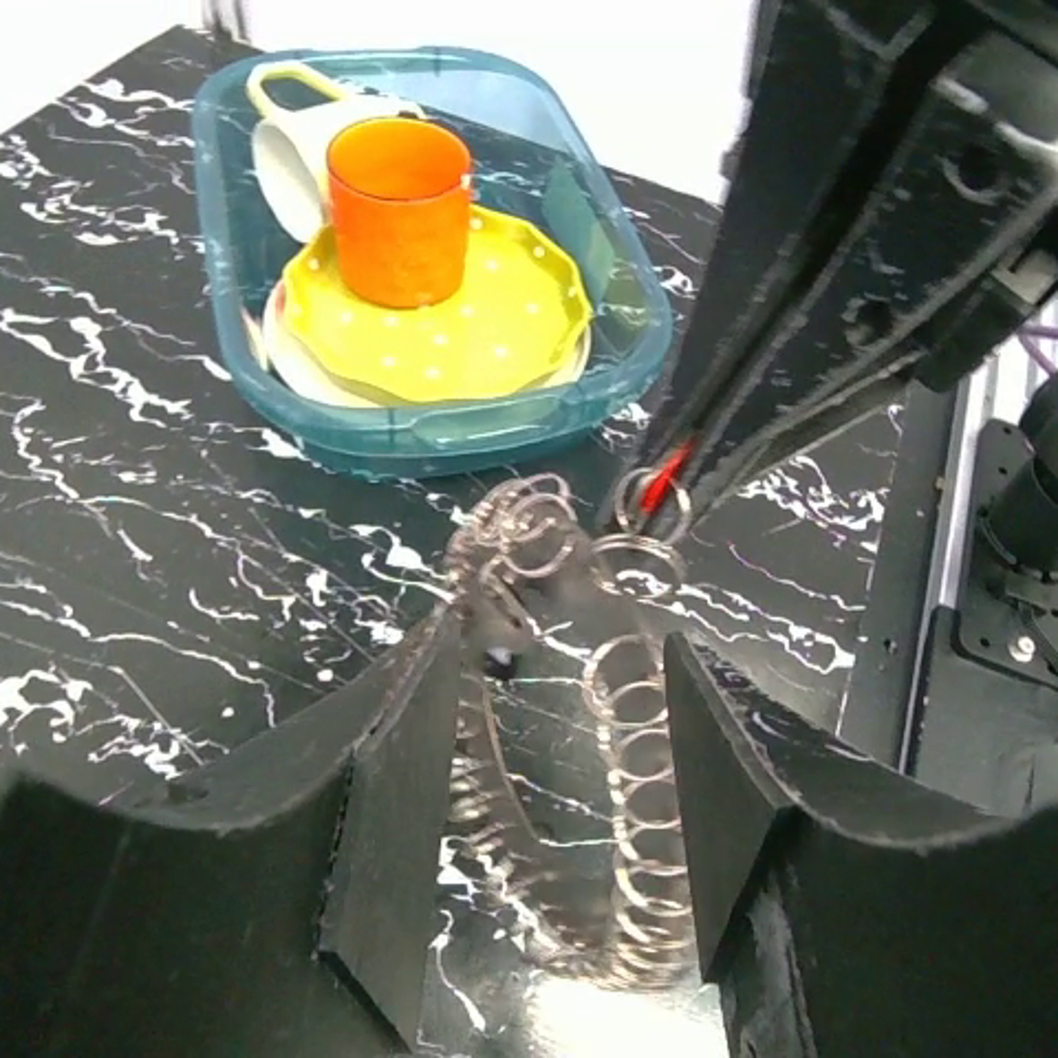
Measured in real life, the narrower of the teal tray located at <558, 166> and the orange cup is the orange cup.
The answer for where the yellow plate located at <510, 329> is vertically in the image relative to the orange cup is down.
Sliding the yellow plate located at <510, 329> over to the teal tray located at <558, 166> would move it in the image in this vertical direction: up.
